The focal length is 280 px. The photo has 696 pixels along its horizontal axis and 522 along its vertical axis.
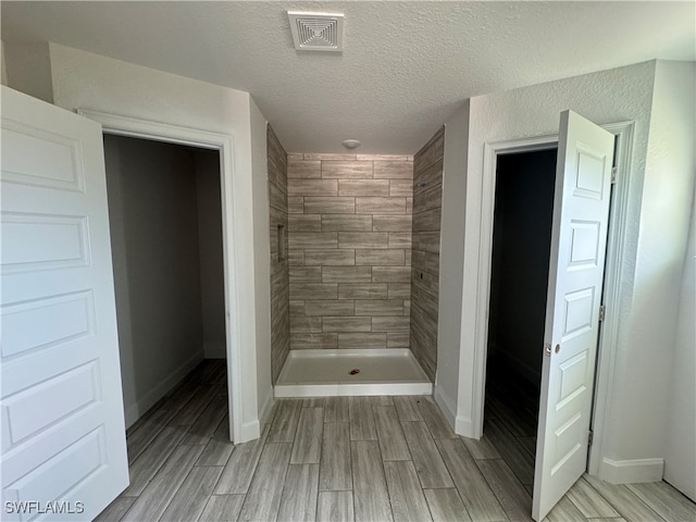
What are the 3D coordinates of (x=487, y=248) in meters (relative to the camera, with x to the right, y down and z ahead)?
(0.98, -0.09, 1.93)

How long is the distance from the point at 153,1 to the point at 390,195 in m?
2.59

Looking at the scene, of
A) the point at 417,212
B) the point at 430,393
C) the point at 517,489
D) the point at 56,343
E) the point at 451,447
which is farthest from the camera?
the point at 417,212

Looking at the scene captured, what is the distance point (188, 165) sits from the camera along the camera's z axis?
311 cm

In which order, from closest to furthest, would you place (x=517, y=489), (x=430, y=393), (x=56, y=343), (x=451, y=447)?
(x=56, y=343)
(x=517, y=489)
(x=451, y=447)
(x=430, y=393)

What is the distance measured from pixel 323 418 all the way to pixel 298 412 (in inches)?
9.2

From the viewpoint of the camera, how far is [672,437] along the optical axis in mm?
1620

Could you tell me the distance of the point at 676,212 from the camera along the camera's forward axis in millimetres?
1522

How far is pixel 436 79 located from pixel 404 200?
172 cm

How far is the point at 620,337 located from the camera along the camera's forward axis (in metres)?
1.59

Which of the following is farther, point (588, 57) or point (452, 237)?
point (452, 237)

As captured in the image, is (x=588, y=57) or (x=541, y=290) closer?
(x=588, y=57)

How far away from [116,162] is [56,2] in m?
1.18

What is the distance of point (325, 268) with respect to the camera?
339 cm

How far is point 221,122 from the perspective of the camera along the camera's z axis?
1.79 m

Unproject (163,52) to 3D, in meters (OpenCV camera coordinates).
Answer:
(-0.94, -1.07, 1.42)

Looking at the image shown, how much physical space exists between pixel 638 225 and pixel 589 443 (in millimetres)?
1333

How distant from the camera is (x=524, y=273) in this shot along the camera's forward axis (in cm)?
304

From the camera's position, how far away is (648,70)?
1452 millimetres

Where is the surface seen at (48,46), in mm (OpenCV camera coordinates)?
(-1483, -1063, 1369)

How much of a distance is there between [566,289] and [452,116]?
1.55 m

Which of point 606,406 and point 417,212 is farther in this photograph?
point 417,212

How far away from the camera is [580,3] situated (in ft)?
3.60
